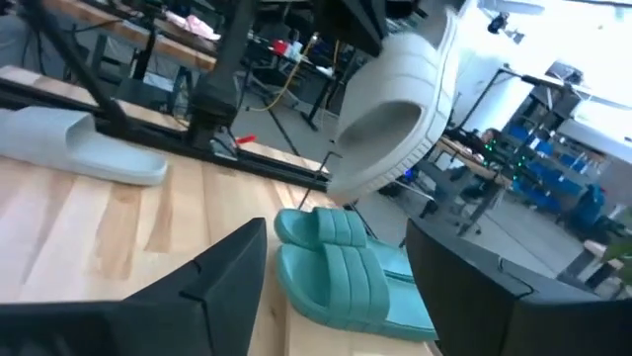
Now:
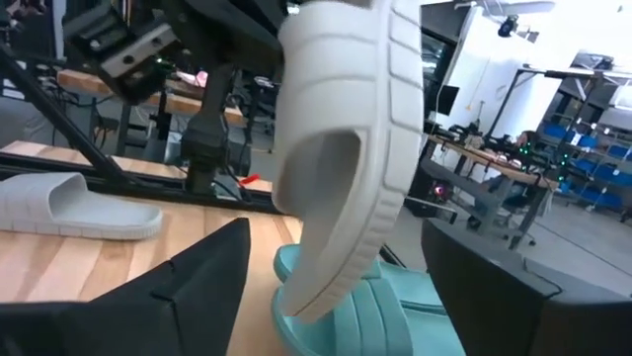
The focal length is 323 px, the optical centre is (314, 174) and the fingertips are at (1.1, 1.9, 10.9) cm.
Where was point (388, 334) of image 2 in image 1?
[372, 295]
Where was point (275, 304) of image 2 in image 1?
[278, 258]
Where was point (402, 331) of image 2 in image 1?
[383, 294]
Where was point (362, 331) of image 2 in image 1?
[352, 293]
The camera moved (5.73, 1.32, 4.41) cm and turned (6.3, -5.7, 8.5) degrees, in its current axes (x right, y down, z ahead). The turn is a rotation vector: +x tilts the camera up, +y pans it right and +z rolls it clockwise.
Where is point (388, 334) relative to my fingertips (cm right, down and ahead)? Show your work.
In image 1: (372, 295)
Lens distortion: small
With the camera's turn undone = (372, 295) rotated by (-6.3, 5.7, -8.5) degrees = (431, 328)
Disparity in x = 431 - 388 = 43 px
Pixels from centre = 431 - 314 = 117 px
Depth = (focal length × move right - pixels from centre × move ahead) / disparity = (323 × 5.73 - 117 × 4.41) / 43 = (1850.79 - 515.97) / 43 = 1334.82 / 43 = 31.0 cm
Right of the camera ≈ 7.2 cm
Down from the camera ≈ 15.4 cm
From the fingertips = (right, down, depth) - fingertips = (7.2, 15.4, 31.0) - (1.1, 1.9, 10.9) = (6.1, 13.5, 20.1) cm
Between the fingers? no
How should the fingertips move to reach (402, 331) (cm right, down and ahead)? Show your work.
In image 1: (383, 294)
Lens distortion: small
With the camera's turn undone = (383, 294) rotated by (-6.3, 5.7, -8.5) degrees = (443, 325)
Disparity in x = 443 - 402 = 41 px
Pixels from centre = 443 - 314 = 129 px
Depth = (focal length × move right - pixels from centre × move ahead) / disparity = (323 × 5.73 - 129 × 4.41) / 41 = (1850.79 - 568.89) / 41 = 1281.9 / 41 = 31.3 cm
Right of the camera ≈ 8.6 cm
Down from the camera ≈ 15.3 cm
From the fingertips = (right, down, depth) - fingertips = (8.6, 15.3, 31.3) - (1.1, 1.9, 10.9) = (7.5, 13.4, 20.4) cm
Between the fingers? no
